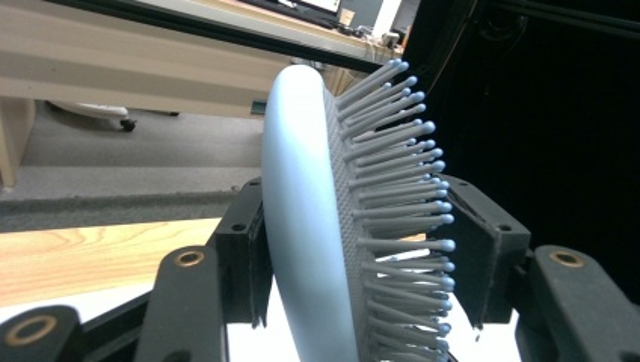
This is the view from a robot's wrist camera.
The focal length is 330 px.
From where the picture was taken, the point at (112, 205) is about 1171 mm away.
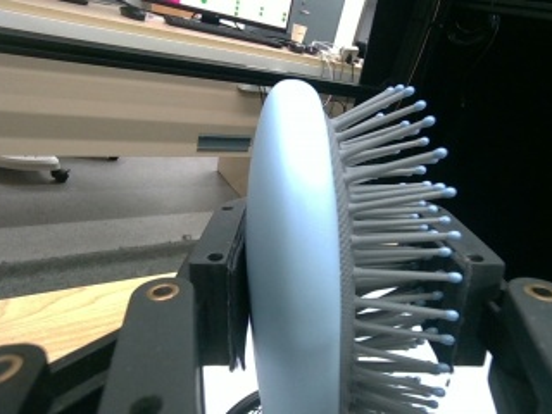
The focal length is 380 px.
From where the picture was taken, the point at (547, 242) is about 1073 mm away.
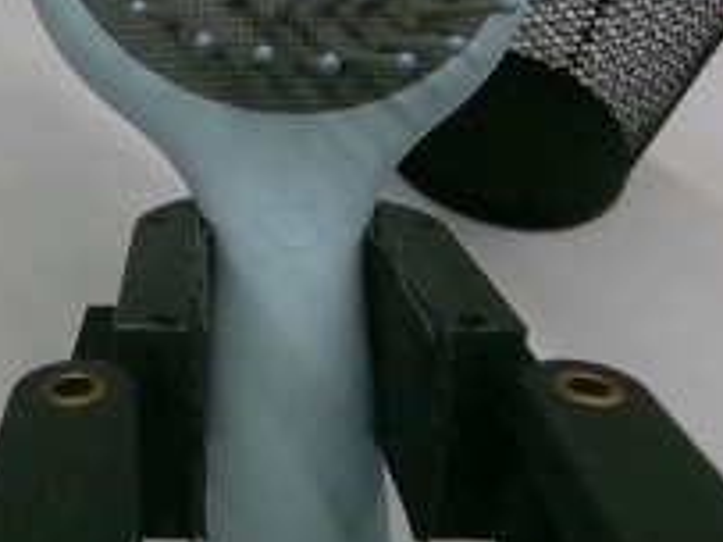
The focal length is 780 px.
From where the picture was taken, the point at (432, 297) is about 78 mm away.
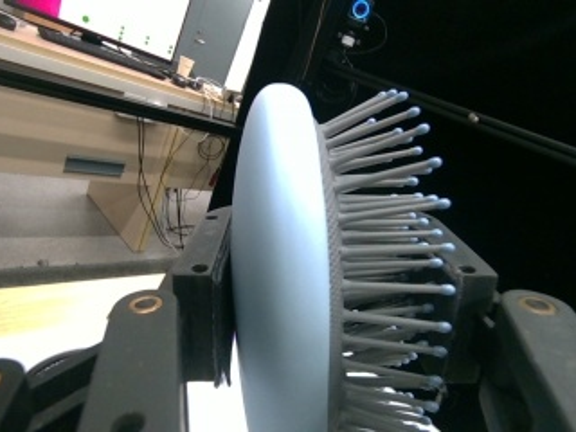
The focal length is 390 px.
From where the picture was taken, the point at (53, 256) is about 1442 mm away.
